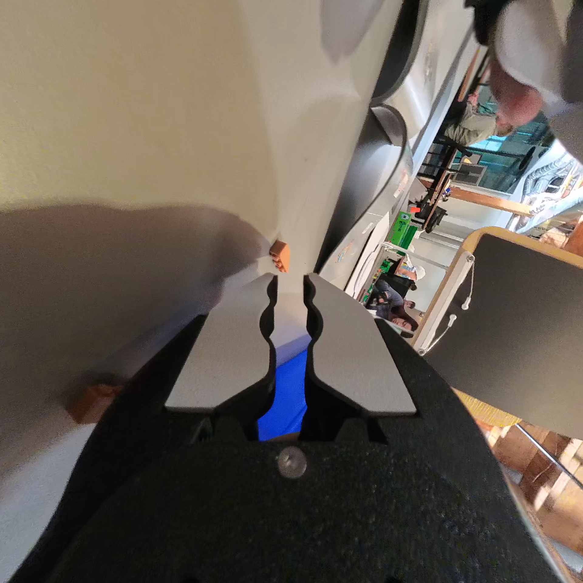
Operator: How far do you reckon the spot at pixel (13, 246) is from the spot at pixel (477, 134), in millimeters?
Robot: Around 4257 mm, point to point.
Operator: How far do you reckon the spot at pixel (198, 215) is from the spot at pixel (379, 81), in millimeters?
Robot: Around 187 mm, point to point.
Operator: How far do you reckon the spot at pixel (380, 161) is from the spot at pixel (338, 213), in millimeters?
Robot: Around 103 mm, point to point.
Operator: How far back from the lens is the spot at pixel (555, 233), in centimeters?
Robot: Approximately 467.1 cm.
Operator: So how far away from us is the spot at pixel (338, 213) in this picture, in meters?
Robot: 0.232 m, roughly.
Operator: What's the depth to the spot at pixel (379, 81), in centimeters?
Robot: The camera is 18.5 cm from the spot at pixel (379, 81).
